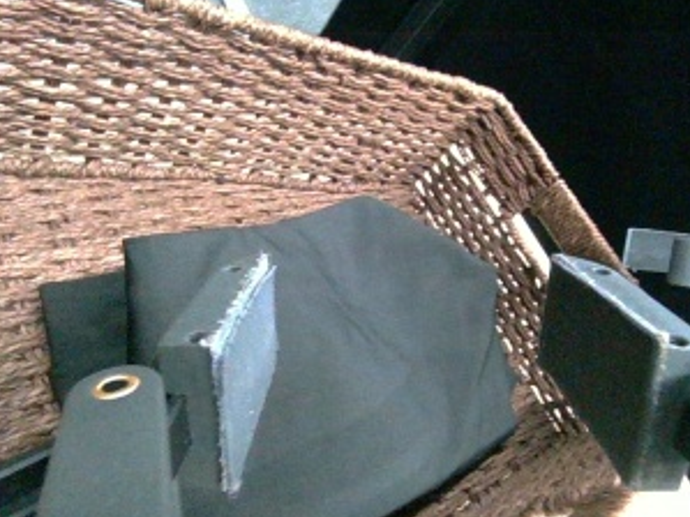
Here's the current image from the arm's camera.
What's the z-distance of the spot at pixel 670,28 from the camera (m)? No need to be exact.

1.08 m.

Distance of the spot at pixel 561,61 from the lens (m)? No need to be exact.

1.26 m.

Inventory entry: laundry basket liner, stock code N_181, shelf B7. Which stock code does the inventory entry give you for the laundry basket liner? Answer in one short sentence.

The stock code is N_181.

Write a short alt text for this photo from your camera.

Gripper above dark cloth in woven basket

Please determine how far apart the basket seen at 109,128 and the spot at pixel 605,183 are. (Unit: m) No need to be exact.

1.25 m.

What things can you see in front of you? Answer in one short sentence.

I can see a brown woven basket, a dark folded cloth inside it, and my gripper's two fingers.

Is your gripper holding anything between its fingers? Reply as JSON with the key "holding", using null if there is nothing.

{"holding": null}

